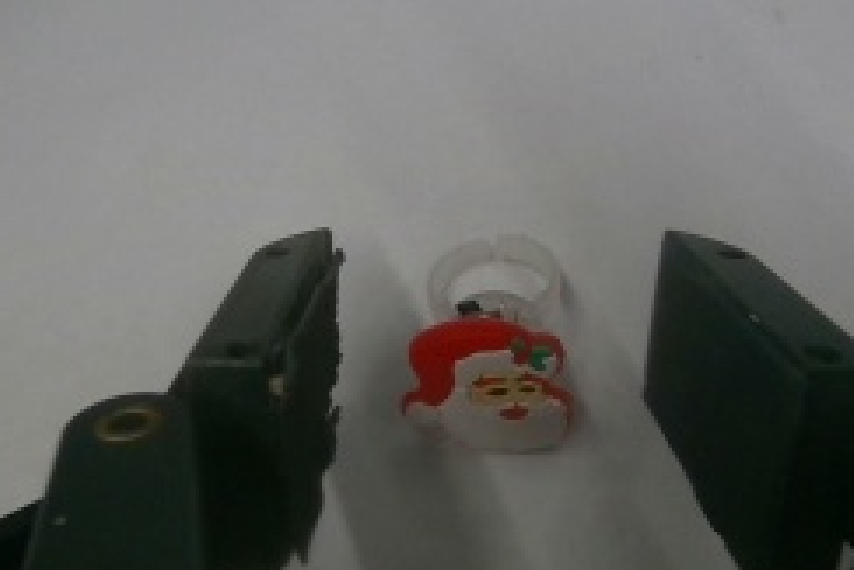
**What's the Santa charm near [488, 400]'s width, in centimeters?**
1.9 cm.

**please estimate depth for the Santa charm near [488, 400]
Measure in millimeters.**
99 mm.

